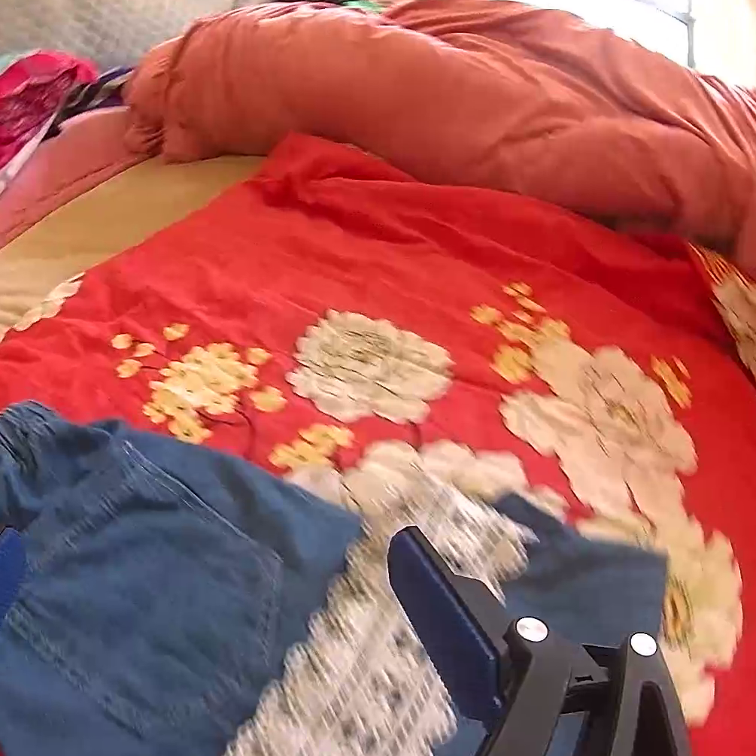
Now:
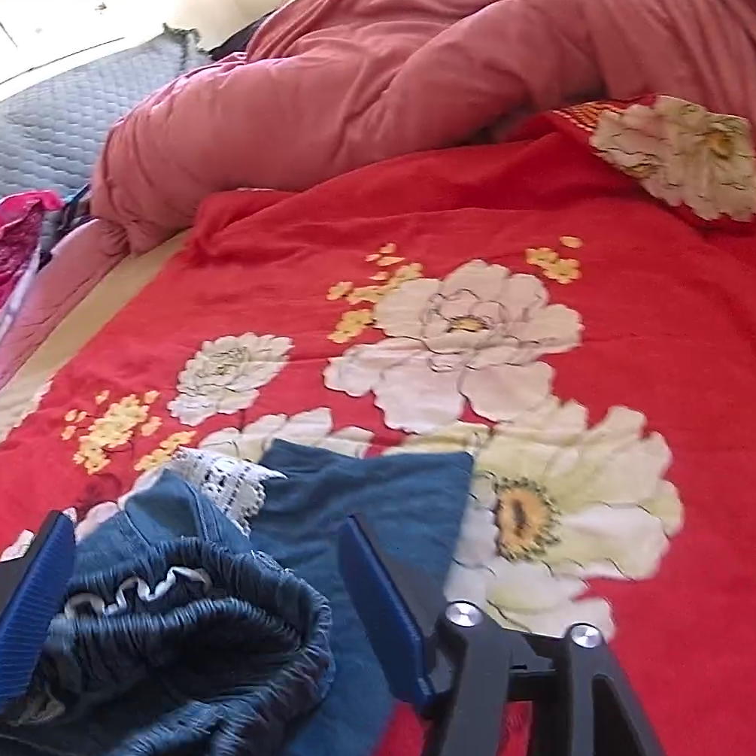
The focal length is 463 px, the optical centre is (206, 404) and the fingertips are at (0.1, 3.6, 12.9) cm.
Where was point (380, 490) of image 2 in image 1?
[620, 574]
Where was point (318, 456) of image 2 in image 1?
[547, 520]
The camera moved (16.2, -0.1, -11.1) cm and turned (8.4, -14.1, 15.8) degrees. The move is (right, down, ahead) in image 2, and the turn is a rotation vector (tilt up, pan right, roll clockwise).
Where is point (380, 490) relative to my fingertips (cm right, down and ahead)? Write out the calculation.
In image 1: (620, 574)
Lens distortion: too large to triangulate
Depth by eye: about 18.6 cm
Right of the camera: about 7.4 cm
Down from the camera: about 3.7 cm
From the fingertips = (right, down, depth) - fingertips = (7.4, 3.7, 18.6) - (0.1, 3.6, 12.9) = (7.3, 0.1, 5.7) cm
Between the fingers? no
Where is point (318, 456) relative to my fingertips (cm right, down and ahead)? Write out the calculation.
In image 1: (547, 520)
Lens distortion: too large to triangulate
Depth by eye: about 23.7 cm
Right of the camera: about 5.9 cm
Down from the camera: about 2.7 cm
From the fingertips = (right, down, depth) - fingertips = (5.9, 2.7, 23.7) - (0.1, 3.6, 12.9) = (5.8, -0.9, 10.8) cm
Between the fingers? no
